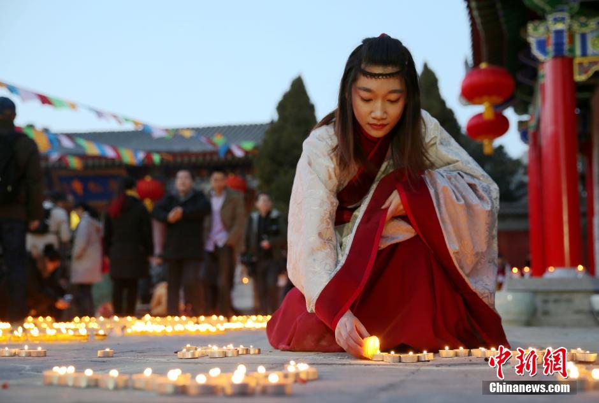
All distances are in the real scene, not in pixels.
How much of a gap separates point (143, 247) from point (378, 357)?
18.2 feet

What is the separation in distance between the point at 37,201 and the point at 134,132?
22524mm

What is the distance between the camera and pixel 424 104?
62.8 ft

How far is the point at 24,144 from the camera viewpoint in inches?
232

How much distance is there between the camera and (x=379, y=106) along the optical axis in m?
3.11

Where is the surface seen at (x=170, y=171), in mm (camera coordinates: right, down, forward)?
(-3831, -899, 22625)

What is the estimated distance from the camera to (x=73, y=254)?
8.29 meters

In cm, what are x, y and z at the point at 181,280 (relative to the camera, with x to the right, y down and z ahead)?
(-117, 78, 758)

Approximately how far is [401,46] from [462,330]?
3.96 ft

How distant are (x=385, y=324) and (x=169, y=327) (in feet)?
7.94

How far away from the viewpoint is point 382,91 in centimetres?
311

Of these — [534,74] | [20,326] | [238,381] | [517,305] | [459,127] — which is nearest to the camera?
[238,381]

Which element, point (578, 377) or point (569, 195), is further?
point (569, 195)

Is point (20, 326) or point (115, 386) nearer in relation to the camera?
point (115, 386)

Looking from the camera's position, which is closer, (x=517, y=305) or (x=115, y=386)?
(x=115, y=386)

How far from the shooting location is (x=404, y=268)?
313cm

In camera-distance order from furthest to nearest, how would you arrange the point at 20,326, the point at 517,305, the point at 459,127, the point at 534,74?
the point at 459,127
the point at 534,74
the point at 517,305
the point at 20,326

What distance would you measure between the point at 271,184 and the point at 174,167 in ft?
13.4

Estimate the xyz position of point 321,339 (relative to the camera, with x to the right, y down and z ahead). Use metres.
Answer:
(0.09, 0.57, 3.16)

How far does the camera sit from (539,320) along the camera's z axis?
22.2 ft

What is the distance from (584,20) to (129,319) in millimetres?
5267

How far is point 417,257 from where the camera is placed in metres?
3.13

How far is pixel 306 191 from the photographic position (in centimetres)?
318
